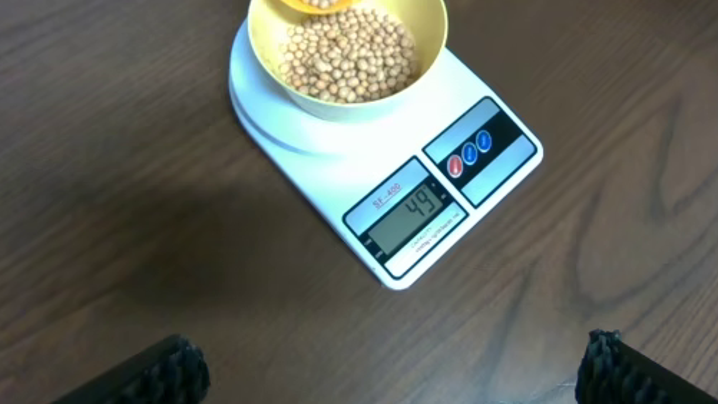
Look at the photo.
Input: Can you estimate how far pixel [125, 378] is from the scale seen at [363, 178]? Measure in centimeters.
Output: About 24.5cm.
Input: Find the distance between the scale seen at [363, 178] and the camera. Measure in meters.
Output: Looks like 0.315m.
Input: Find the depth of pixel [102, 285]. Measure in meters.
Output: The depth is 0.315m.
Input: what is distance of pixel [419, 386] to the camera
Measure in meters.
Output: That's 0.294m.
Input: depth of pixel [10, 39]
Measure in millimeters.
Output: Maybe 376mm.
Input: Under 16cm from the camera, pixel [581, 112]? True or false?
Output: False.
